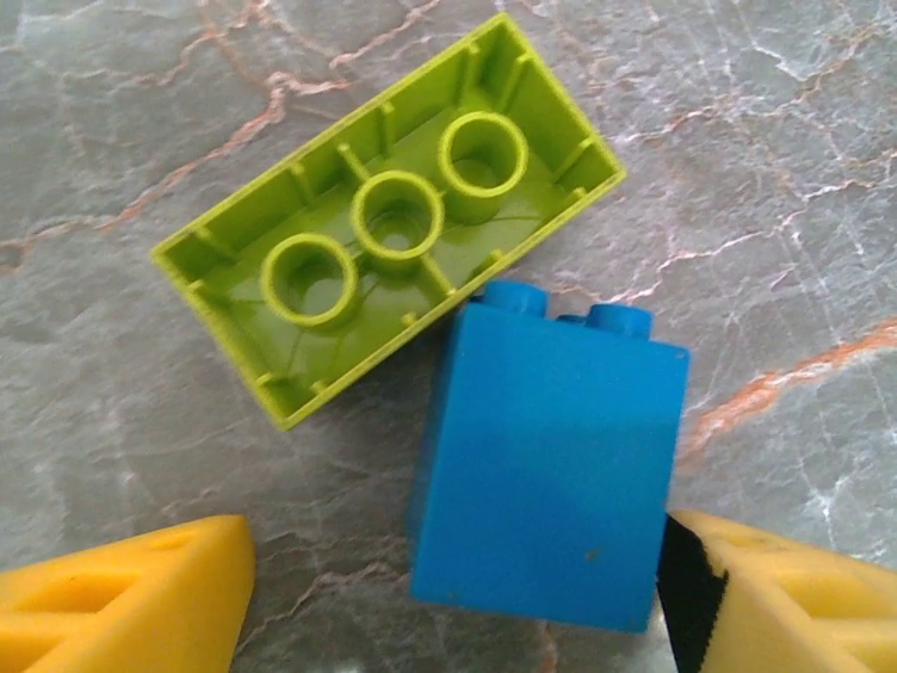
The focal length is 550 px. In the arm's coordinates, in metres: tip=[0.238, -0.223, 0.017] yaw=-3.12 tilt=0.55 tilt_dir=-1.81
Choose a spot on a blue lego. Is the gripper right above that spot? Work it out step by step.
Blue lego: pixel (537, 518)
Going straight down, the gripper lands at: (448, 542)
Gap right in the picture ≈ 0.008 m
Gap up in the picture ≈ 0.009 m
Picture right, in the arm's axes = (cos(yaw), sin(yaw)) = (cos(-3.12), sin(-3.12)) = (-1.000, -0.022)
Picture up, in the arm's axes = (-sin(yaw), cos(yaw)) = (0.022, -1.000)
Move = gap right × picture right + gap up × picture up = 0.008 × (-1.000, -0.022) + 0.009 × (0.022, -1.000) = (-0.008, -0.009) m
Target = tip + move = (0.238, -0.223) + (-0.008, -0.009) = (0.230, -0.232) m
Distance to move = √((-0.008)² + (-0.009)²) = 0.012 m
Lined up (within 0.02 m)? 0.012 < 0.02, so yes
